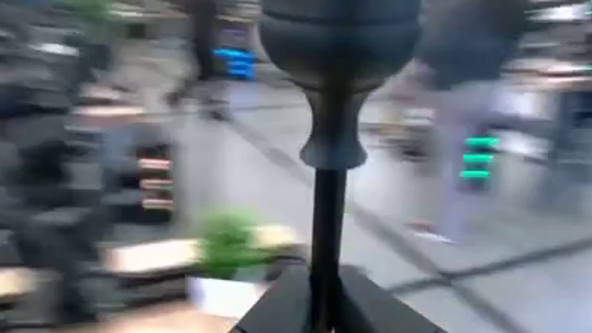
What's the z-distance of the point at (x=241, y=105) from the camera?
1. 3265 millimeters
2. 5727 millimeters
2.
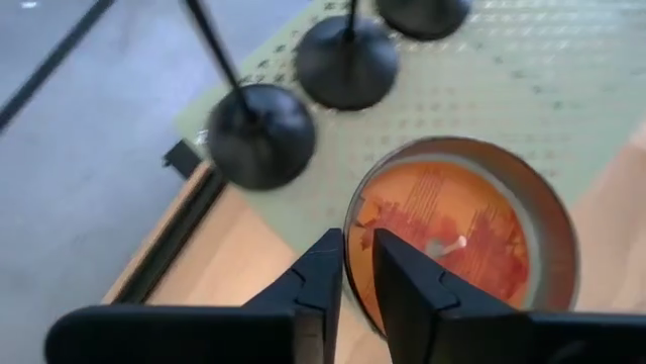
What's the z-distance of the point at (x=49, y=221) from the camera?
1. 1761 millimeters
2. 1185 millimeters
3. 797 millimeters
2.
